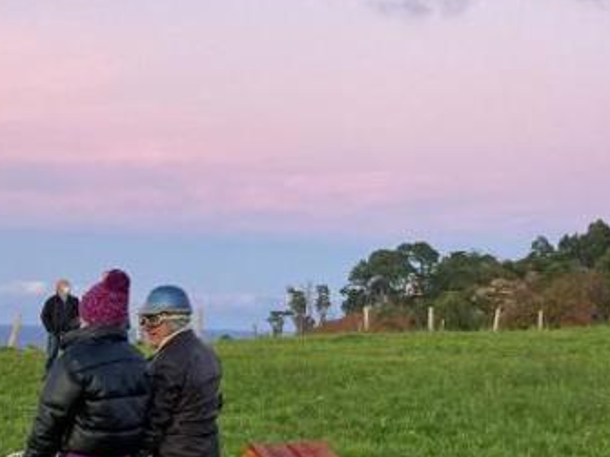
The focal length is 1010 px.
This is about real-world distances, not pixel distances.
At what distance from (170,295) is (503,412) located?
10.1 meters

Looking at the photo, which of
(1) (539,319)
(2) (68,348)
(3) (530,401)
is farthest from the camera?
(1) (539,319)

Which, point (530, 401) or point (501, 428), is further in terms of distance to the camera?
point (530, 401)

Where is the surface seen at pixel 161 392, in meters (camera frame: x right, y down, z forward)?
(-0.86, 1.02, 6.48)

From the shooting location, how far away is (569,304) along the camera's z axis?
58.0m

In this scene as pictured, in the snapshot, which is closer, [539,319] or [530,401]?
[530,401]

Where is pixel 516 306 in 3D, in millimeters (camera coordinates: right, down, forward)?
(12457, 4655, 58860)

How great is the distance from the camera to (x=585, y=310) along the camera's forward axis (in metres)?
57.8

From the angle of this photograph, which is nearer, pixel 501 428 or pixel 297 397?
pixel 501 428

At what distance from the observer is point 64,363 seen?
6.15m

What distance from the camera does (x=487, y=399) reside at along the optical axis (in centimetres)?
1716

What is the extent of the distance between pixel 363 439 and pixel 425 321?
4834cm

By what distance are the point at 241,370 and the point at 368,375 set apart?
3.37 meters

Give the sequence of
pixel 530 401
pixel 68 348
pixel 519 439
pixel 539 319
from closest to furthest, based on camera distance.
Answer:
pixel 68 348 < pixel 519 439 < pixel 530 401 < pixel 539 319

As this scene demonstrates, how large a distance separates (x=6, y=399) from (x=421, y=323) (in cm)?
4308

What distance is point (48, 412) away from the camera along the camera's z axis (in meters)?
6.11

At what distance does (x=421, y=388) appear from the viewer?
19099 millimetres

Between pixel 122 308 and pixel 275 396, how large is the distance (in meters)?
12.7

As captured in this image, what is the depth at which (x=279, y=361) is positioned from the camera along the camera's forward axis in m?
26.6

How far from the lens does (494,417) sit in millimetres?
15062

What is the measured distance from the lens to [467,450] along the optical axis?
485 inches

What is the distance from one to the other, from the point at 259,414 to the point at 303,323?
45.7m

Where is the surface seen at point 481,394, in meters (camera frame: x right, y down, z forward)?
(3.17, 2.99, 17.96)
